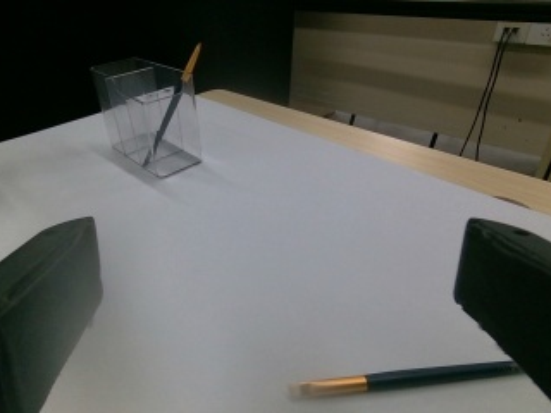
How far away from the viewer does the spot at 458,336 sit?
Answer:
about 23.4cm
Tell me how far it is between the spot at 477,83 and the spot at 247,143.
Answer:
about 117.3cm
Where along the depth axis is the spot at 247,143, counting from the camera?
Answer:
about 46.5cm
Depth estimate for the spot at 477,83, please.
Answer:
about 132.8cm
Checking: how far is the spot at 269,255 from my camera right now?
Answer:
about 29.6cm
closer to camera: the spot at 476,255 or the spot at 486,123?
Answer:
the spot at 476,255
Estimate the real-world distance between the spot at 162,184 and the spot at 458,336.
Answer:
about 29.3cm
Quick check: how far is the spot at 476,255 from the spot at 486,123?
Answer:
about 149.5cm
